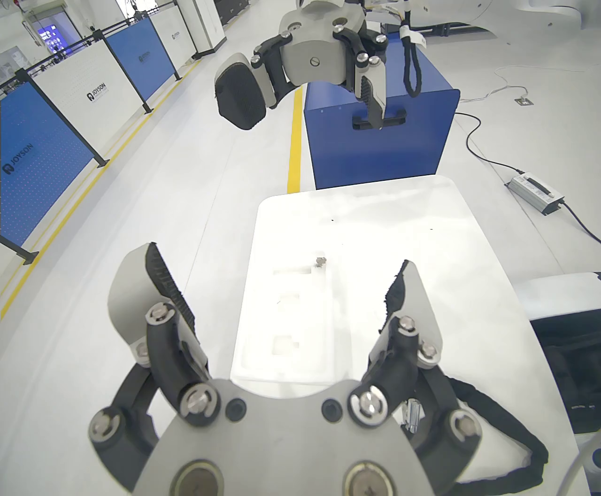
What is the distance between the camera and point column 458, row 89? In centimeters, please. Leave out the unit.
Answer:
53.0
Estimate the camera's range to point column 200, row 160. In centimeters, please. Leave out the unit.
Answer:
222.4
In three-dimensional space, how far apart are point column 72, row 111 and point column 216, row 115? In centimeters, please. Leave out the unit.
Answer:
162.1
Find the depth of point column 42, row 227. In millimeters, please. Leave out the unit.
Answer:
2142
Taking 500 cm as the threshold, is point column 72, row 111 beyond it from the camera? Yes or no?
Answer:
no
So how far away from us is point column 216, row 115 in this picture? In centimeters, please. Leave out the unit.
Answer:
276.6
